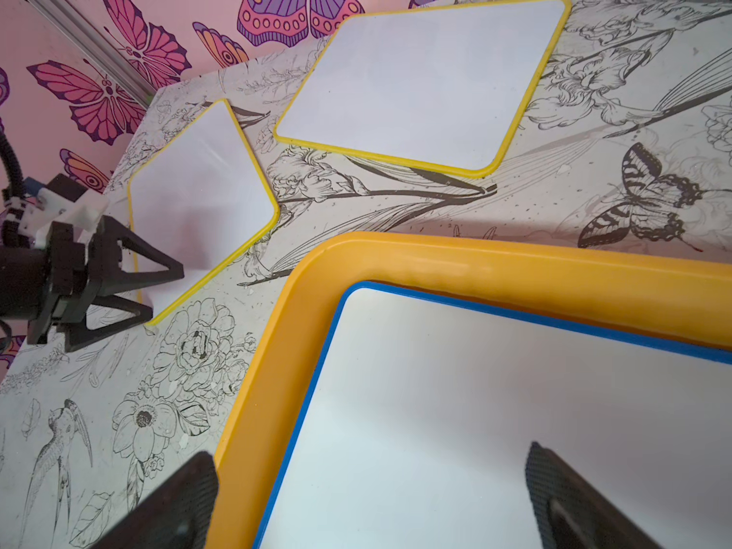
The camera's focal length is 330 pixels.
Counting only the direction the gripper points, the whiteboard near (709, 445) is ahead of the jaw tips by 2.3 inches.
In this image, the whiteboard near (709, 445) sits on the gripper's right.
